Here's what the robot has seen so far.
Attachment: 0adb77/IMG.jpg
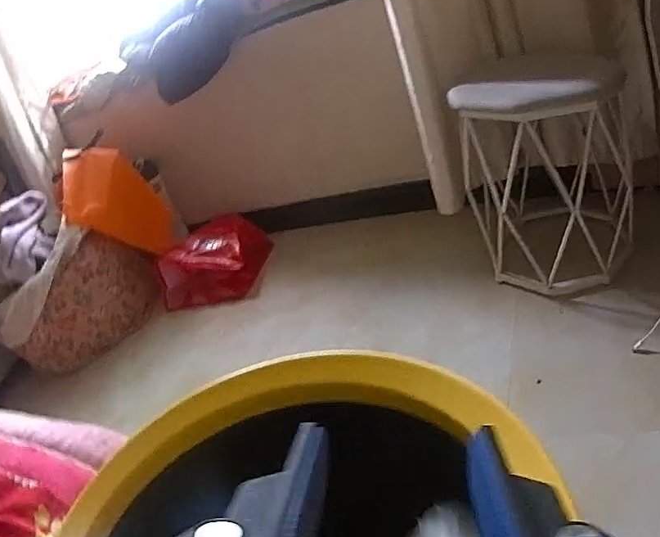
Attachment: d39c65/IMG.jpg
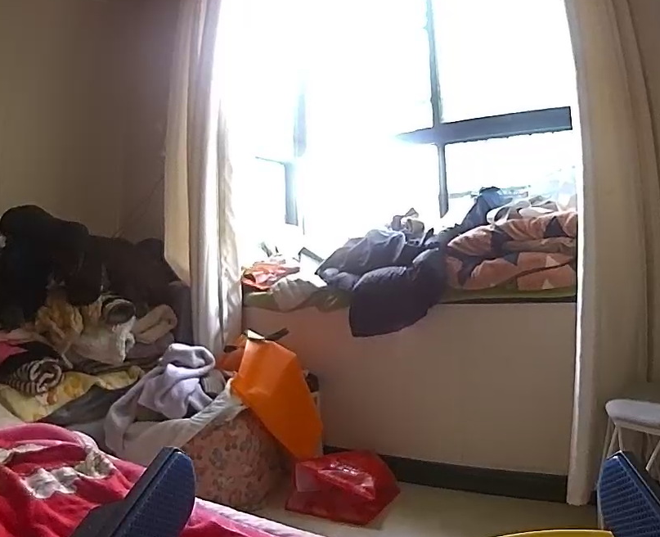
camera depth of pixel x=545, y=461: 1.376 m.
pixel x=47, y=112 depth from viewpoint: 2.396 m.
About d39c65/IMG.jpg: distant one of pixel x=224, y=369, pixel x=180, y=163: Pixel x=180, y=163.
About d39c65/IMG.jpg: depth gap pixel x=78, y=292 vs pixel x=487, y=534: 0.487 m.
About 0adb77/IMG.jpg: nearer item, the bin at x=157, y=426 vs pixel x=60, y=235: The bin at x=157, y=426.
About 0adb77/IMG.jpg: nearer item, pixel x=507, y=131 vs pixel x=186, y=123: Pixel x=507, y=131.
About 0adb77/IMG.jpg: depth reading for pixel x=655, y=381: 0.701 m.
